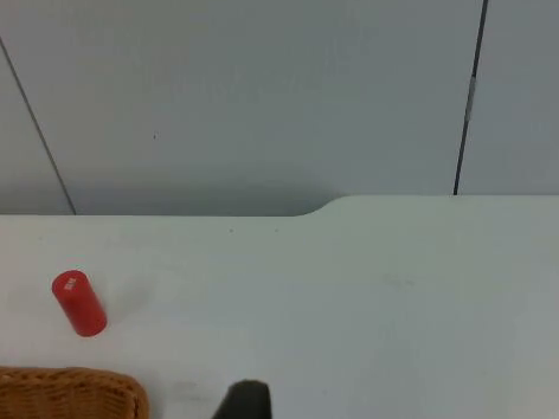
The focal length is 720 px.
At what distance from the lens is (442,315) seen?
61.0cm

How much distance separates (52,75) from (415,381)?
399 mm

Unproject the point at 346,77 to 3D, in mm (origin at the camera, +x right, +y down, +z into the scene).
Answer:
(57, -112, 614)

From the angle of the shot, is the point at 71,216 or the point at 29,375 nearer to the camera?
the point at 29,375

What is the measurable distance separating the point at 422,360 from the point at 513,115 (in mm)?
229

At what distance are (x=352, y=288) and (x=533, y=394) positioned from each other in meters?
0.17

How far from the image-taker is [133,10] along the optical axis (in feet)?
1.91

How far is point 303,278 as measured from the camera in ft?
2.13

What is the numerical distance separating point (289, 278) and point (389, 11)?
245 millimetres

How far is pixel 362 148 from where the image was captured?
0.67 m

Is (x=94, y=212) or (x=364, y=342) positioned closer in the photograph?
(x=364, y=342)

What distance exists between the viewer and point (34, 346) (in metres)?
0.62

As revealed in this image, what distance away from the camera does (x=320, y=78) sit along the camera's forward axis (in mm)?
617

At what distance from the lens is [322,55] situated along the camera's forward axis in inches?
23.59

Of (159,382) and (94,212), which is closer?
(159,382)

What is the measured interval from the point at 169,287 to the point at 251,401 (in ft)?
1.84

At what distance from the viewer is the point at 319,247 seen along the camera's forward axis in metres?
0.67

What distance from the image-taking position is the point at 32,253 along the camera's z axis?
0.70m

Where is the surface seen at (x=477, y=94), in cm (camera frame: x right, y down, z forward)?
(16.9, -9.8, 61.7)

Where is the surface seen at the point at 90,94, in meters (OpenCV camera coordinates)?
(-0.166, -0.101, 0.649)
